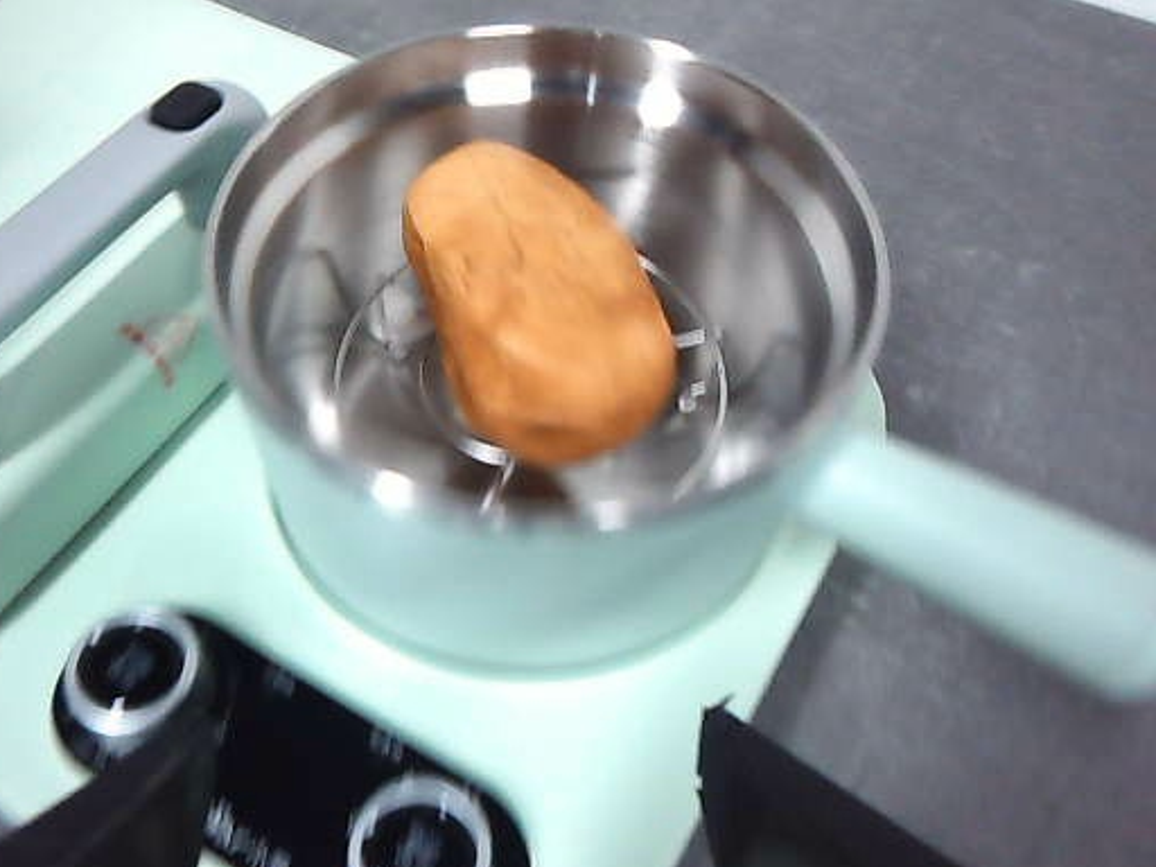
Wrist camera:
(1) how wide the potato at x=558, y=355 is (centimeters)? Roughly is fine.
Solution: I'd put it at 5 centimeters.
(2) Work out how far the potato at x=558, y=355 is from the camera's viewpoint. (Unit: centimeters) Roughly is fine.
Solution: Looks like 23 centimeters.
